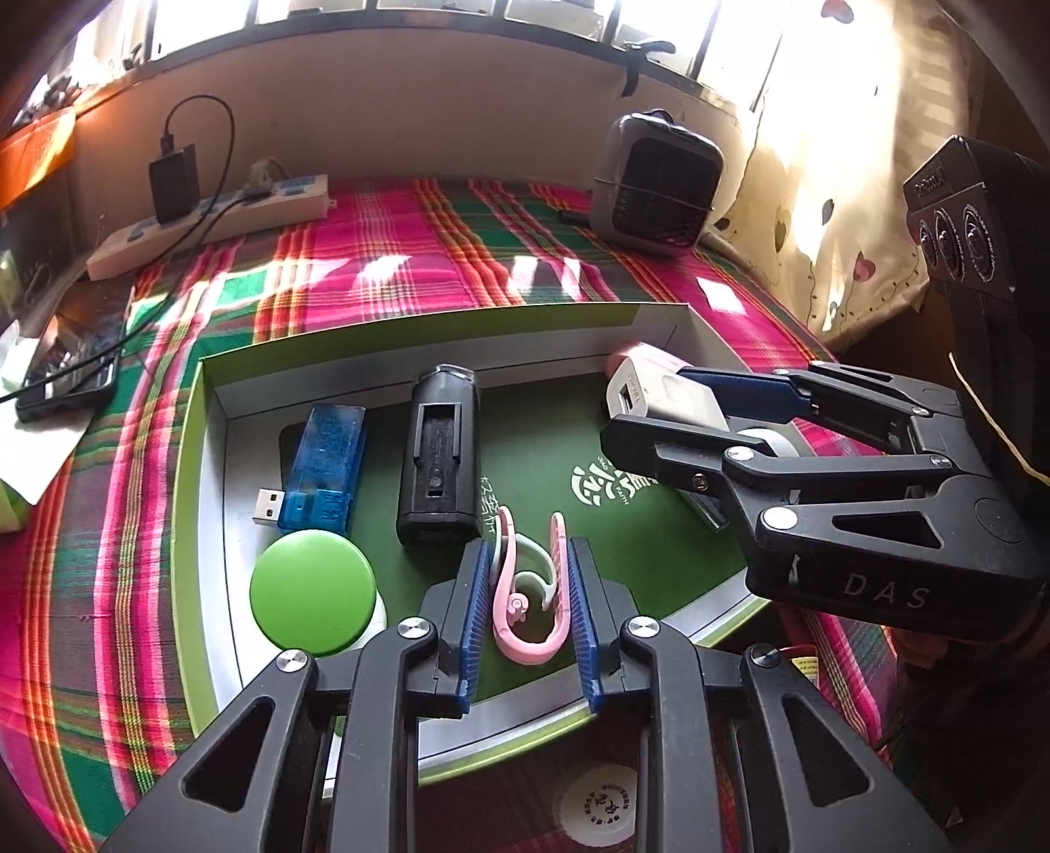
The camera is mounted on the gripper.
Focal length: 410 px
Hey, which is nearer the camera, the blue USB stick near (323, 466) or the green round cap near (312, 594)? The green round cap.
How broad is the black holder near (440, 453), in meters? Approx. 0.025 m.
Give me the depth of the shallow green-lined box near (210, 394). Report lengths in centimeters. Approx. 12.3 cm.
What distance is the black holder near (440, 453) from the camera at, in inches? Approx. 5.1 in.
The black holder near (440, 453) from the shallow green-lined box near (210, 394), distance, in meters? Approx. 0.099 m.
